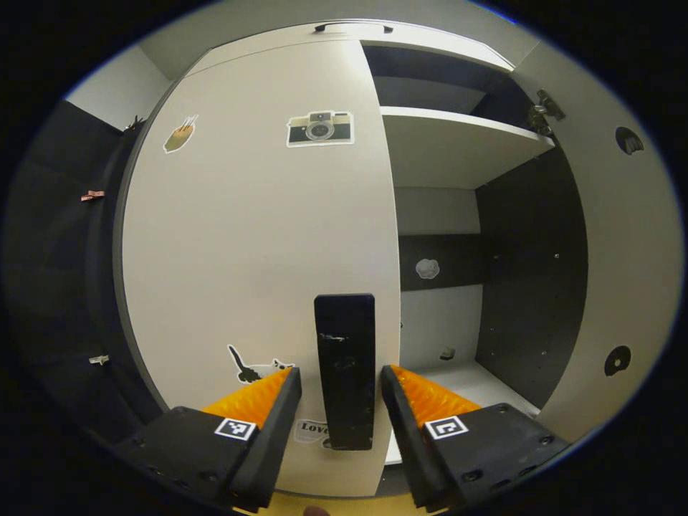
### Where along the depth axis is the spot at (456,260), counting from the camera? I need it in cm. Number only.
44.7

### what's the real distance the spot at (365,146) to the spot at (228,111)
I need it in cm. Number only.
13.7

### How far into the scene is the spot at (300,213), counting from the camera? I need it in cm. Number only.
14.7

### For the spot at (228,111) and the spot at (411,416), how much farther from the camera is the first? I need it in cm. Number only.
8.1

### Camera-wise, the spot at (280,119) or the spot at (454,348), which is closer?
spot at (280,119)

